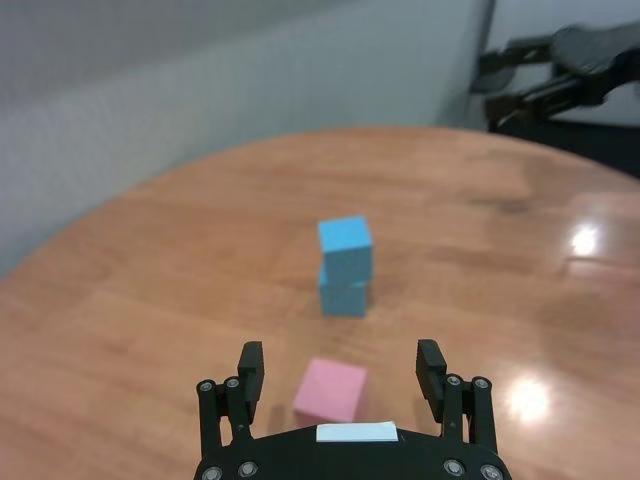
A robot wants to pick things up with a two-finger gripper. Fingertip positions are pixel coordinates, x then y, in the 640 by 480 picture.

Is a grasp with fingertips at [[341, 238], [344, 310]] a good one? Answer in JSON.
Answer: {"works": true}

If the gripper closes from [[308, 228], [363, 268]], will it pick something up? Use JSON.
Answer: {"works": false, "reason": "finger_hits_object"}

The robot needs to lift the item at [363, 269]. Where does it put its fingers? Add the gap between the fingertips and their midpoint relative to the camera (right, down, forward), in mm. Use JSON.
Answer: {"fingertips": [[303, 275], [387, 265]], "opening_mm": 55, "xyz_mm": [20, 17, 257]}

